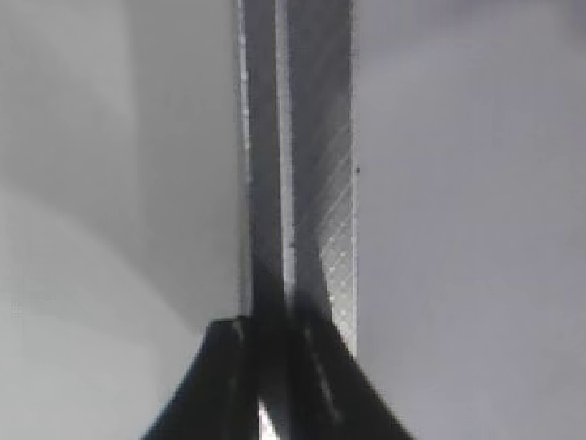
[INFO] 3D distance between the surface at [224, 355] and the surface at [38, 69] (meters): 0.05
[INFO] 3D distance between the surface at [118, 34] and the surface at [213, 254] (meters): 0.04
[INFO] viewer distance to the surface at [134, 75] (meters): 0.12
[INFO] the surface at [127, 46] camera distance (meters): 0.12
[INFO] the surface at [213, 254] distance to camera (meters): 0.13
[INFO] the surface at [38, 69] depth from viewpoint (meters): 0.12
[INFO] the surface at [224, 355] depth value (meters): 0.10
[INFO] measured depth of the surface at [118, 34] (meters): 0.12
